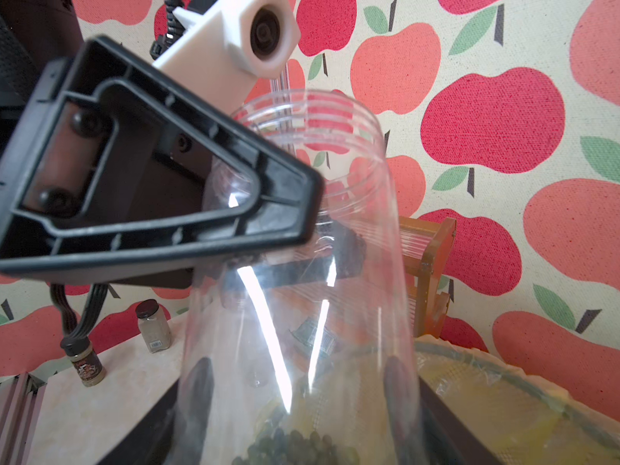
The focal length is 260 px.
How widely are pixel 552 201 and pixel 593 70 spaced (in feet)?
0.488

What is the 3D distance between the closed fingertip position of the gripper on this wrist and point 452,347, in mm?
169

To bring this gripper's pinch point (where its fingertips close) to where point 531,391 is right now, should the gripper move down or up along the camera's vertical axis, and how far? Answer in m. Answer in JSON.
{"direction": "down", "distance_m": 0.052}

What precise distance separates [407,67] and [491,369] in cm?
45.1

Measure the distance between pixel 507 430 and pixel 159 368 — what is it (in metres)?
0.585

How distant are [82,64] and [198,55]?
4.5 centimetres

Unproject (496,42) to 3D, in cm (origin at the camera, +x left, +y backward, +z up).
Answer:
(-25.6, -36.7, 24.5)

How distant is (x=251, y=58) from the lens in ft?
0.343

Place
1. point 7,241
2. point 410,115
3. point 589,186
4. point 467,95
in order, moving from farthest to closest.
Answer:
point 410,115 → point 467,95 → point 589,186 → point 7,241

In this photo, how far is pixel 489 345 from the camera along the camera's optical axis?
1.655 ft

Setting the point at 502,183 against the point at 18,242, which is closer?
the point at 18,242

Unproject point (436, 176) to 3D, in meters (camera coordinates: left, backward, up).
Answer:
(-0.227, -0.482, 0.096)

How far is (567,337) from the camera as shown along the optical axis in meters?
0.415

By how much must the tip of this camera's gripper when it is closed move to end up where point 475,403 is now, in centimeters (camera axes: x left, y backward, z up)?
(-12.6, -10.5, -6.9)

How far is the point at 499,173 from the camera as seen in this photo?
411 millimetres

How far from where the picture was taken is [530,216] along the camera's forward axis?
1.313 ft

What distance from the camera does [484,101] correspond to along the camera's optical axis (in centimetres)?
39.6

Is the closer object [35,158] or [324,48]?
[35,158]

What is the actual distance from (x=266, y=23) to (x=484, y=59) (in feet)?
1.352

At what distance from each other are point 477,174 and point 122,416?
28.54 inches

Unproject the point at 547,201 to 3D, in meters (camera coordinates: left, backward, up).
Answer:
(-0.329, -0.381, 0.041)

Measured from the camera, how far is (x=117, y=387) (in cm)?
50.5

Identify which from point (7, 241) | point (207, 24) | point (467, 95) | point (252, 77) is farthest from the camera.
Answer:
point (467, 95)

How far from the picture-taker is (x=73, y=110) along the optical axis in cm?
6.3

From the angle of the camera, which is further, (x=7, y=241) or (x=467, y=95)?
(x=467, y=95)

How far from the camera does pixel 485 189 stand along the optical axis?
43.0 cm

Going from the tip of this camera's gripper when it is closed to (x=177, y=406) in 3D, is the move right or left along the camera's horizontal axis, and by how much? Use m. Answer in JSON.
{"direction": "left", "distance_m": 0.030}
